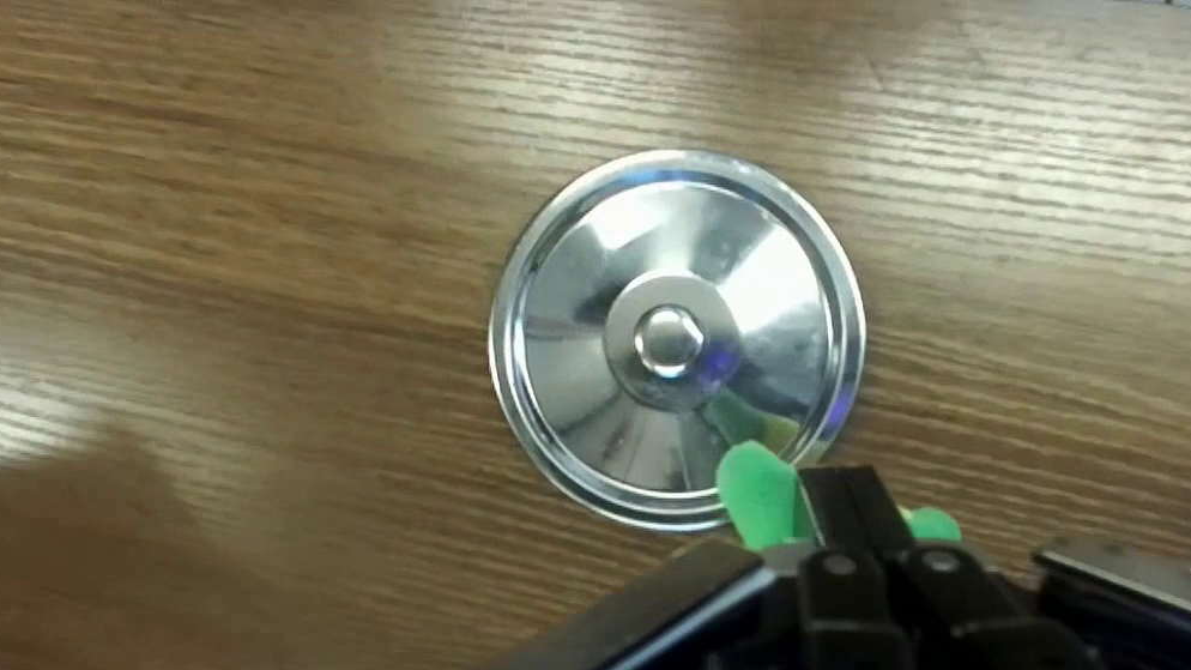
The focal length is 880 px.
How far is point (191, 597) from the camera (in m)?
0.257
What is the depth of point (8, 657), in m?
0.265
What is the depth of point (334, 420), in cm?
24.8
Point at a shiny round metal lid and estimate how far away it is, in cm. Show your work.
Location: (677, 331)
Edge pixels: (519, 439), (827, 228)
Apparent size = sqrt((827 - 519)**2 + (439 - 228)**2) = 373 px
Real size ~ 9.9 cm
Distance from the camera = focal length * real size / apparent size = 880 * 9.9 / 373 = 23.4 cm
